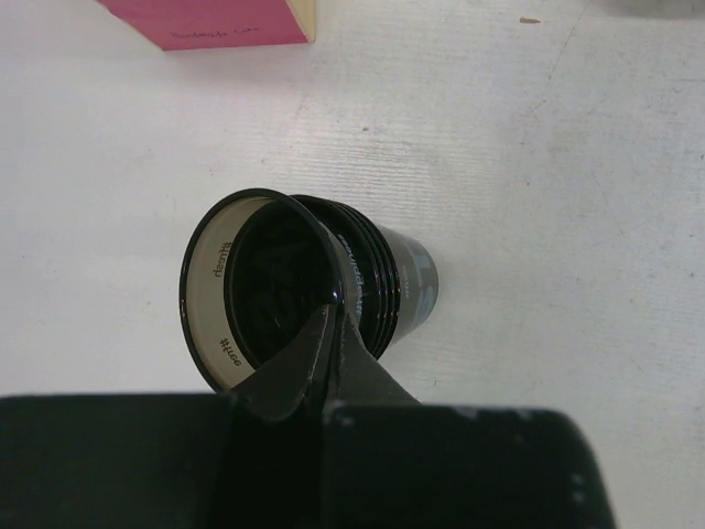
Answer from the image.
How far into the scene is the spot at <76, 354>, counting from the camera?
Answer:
That's 335 mm.
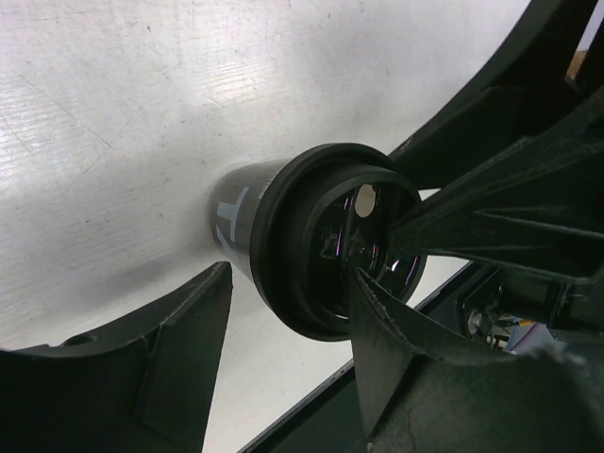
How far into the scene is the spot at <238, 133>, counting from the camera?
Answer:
That's 232 mm.
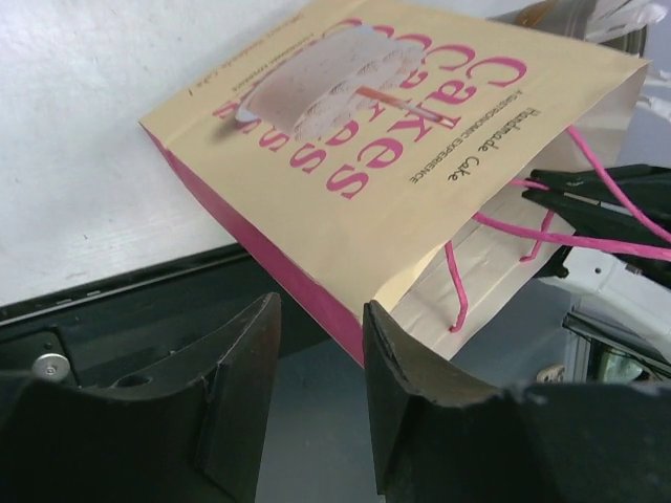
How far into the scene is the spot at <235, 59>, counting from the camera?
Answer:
That's 340 mm.
